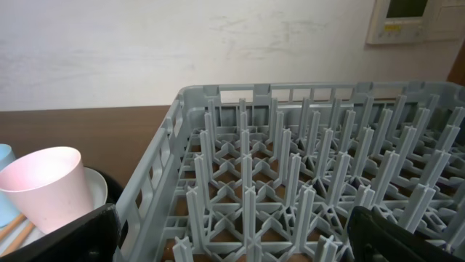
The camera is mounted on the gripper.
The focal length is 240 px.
How much farther forward along the tool axis is the pink cup than the fingertips?
(a) 11.3in
(b) 6.5in
-> b
left or right of the jaws: the pink cup
(a) right
(b) left
-> b
